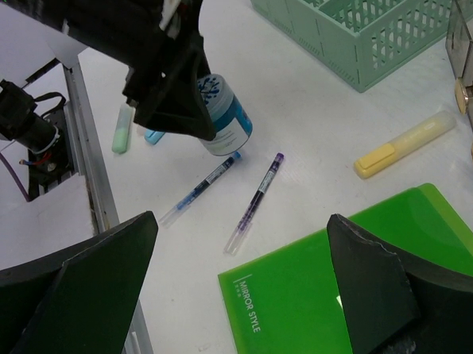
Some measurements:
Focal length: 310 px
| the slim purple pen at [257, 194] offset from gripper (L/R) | Right by 9 mm |
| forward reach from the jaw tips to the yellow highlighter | 172 mm |
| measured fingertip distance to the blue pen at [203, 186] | 280 mm |
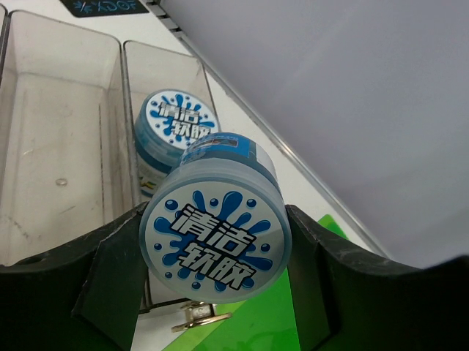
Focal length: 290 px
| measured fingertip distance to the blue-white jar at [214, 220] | 37 mm |
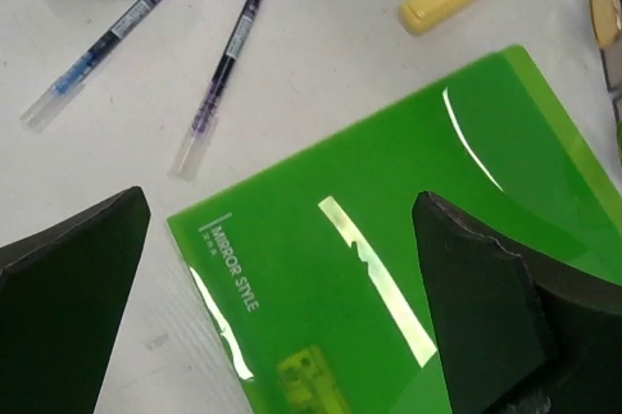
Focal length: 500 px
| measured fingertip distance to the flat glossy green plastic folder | 168 mm |
